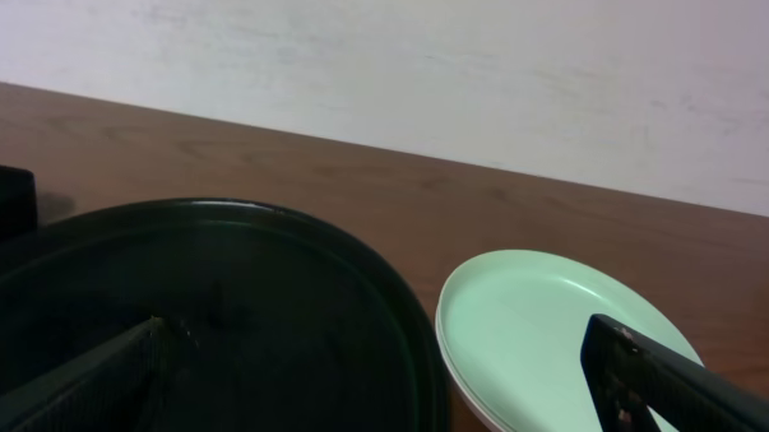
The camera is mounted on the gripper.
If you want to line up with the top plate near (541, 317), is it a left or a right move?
right
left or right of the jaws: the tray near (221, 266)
left
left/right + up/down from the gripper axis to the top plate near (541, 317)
right by 136 mm; down by 151 mm
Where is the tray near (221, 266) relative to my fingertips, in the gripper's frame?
left by 129 mm; down by 127 mm; forward by 225 mm
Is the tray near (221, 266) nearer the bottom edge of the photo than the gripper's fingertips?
no
